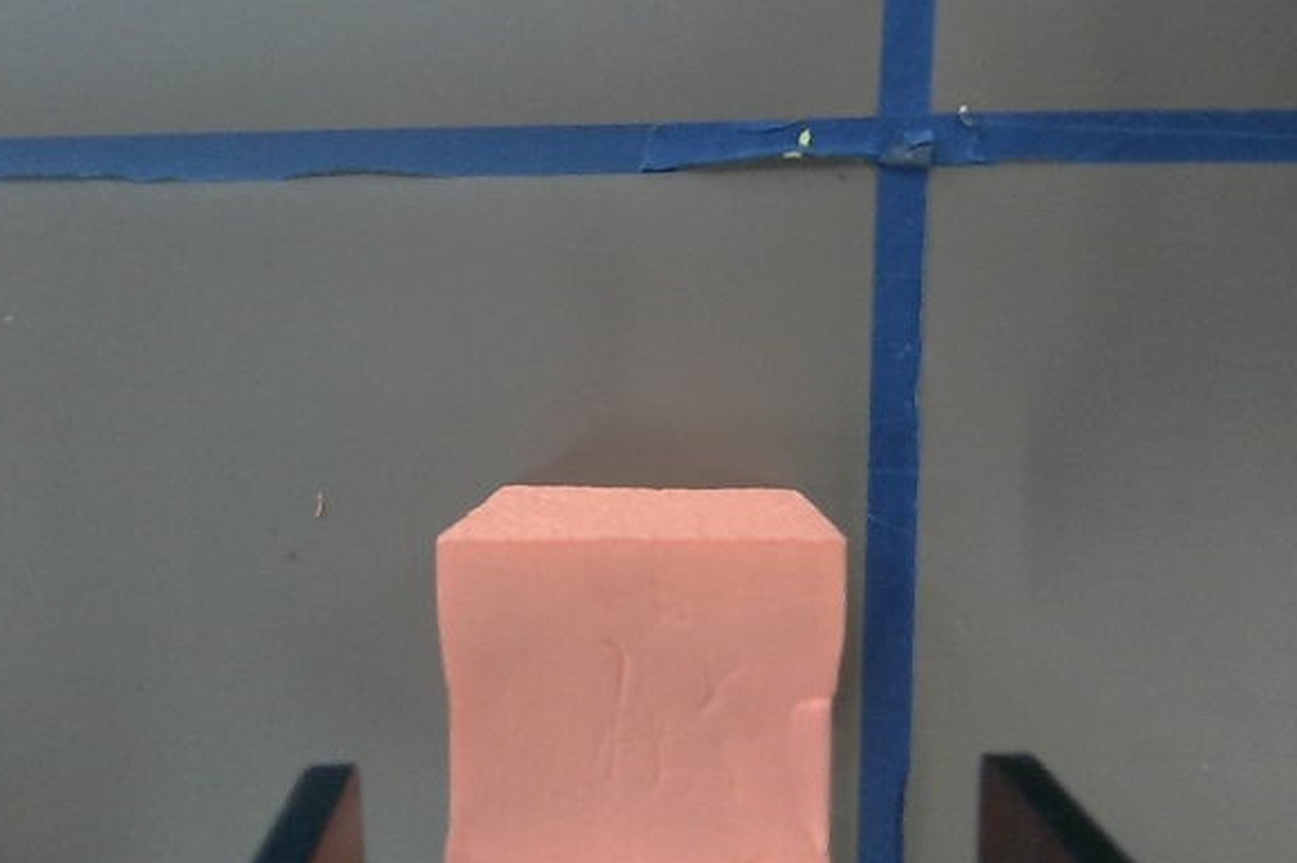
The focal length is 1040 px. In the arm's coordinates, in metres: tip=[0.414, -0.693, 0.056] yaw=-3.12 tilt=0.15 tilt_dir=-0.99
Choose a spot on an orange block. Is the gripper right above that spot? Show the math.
Orange block: at (642, 638)
Spot straight below the gripper: (663, 786)
Offset right in the picture ≈ -0.001 m
Offset up in the picture ≈ 0.025 m
Picture right, in the arm's axes = (cos(yaw), sin(yaw)) = (cos(-3.12), sin(-3.12)) = (-1.000, -0.022)
Picture up, in the arm's axes = (-sin(yaw), cos(yaw)) = (0.022, -1.000)
Move = offset right * picture right + offset up * picture up = -0.001 * (-1.000, -0.022) + 0.025 * (0.022, -1.000) = (0.002, -0.025) m
New position = tip + move = (0.414, -0.693) + (0.002, -0.025) = (0.416, -0.718) m
Length of the move = sqrt(0.002^2 + (-0.025)^2) = 0.025 m
Lined up (within 0.02 m)? 0.025 >= 0.02, so no
